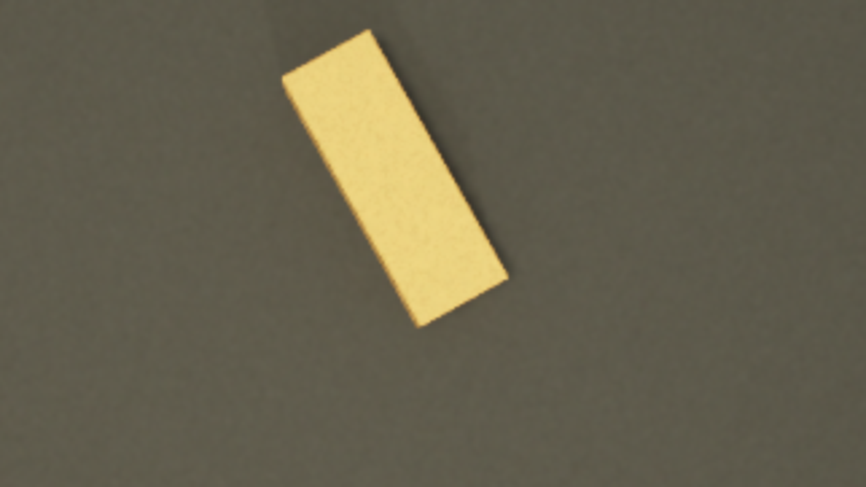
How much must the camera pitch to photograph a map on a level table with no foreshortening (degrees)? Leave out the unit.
5

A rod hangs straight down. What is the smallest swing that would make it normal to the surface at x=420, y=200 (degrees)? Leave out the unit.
0

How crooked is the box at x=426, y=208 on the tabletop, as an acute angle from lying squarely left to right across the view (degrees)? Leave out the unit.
61

